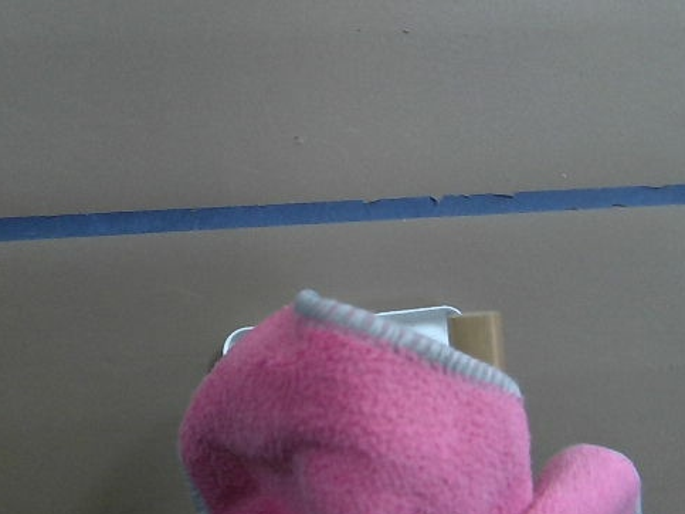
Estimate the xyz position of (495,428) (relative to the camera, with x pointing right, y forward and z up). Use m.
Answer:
(0.040, 0.172, -0.045)

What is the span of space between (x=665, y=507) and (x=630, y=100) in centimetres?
19.4

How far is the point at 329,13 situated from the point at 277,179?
0.266 ft

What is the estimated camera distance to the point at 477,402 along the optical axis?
17.1 cm

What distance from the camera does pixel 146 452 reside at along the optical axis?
0.28m

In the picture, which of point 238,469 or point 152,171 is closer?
point 238,469

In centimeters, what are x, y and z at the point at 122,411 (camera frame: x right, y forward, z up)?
(-9.3, 27.7, -6.5)

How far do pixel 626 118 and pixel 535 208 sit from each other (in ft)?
0.21

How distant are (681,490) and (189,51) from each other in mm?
302

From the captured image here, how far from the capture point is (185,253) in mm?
287

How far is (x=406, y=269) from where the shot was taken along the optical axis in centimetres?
29.8

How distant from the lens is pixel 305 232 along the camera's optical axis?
295mm

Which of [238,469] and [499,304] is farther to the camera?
[499,304]

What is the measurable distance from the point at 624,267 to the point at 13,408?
0.915 ft

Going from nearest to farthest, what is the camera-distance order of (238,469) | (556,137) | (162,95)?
(238,469)
(162,95)
(556,137)

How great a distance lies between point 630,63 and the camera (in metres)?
0.32

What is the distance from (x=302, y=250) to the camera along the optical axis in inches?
11.56

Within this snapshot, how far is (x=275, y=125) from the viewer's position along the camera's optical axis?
299 millimetres

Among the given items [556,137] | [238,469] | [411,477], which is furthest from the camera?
[556,137]

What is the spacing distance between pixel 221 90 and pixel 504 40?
0.441ft

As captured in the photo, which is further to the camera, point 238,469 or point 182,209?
point 182,209

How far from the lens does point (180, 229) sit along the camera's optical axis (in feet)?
0.95

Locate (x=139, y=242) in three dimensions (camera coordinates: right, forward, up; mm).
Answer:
(-87, 286, 6)
